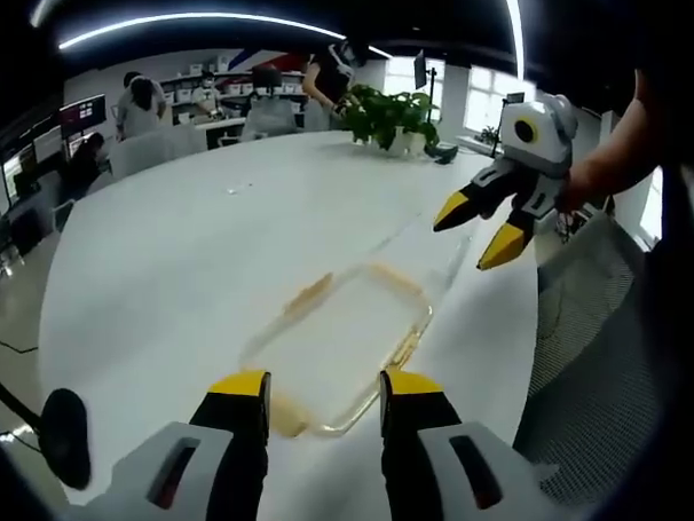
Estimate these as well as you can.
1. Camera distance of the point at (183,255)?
28.8 centimetres.
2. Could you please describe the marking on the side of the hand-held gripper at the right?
It has a round yellow marking with a dark centre, rather like an eye.
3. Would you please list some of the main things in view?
White table, clear tray-like object, grippers, green plant, chairs, people, screens, shelves
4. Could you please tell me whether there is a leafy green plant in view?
Yes, there is.
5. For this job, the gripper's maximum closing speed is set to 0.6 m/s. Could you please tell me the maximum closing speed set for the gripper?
0.6 m/s
